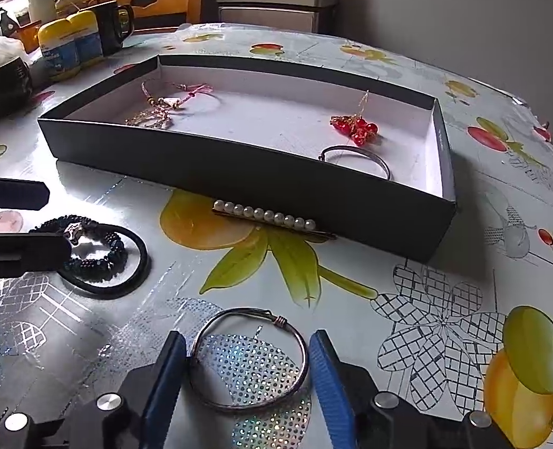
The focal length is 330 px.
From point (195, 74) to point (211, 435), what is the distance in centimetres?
33.0

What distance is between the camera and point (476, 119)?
1.128 ft

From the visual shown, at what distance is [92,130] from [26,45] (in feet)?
1.86

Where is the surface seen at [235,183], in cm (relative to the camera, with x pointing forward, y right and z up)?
(17.5, -2.2, 2.3)

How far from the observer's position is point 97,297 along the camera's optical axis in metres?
0.14

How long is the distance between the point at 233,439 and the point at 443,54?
151.0 cm

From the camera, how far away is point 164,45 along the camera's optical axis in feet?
1.74

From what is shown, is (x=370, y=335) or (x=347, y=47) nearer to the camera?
(x=370, y=335)

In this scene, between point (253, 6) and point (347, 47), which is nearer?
point (347, 47)

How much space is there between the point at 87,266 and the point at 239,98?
22.4 cm

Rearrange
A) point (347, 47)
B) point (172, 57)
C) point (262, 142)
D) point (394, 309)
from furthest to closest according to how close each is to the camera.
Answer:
point (347, 47) → point (172, 57) → point (262, 142) → point (394, 309)

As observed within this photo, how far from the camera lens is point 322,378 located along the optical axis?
97 mm

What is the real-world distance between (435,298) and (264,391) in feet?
0.31

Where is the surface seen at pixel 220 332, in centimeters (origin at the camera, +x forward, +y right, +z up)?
(12.7, -2.3, -4.5)

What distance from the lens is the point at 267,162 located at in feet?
0.52

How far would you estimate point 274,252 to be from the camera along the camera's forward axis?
16.2 centimetres

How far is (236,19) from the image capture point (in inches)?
41.15

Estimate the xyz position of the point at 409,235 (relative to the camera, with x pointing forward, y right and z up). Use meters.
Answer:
(0.153, 0.067, -0.004)

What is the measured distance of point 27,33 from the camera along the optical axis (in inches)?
17.17

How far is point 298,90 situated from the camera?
294mm

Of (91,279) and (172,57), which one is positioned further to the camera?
(172,57)

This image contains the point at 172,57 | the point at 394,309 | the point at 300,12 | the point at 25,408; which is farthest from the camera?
the point at 300,12
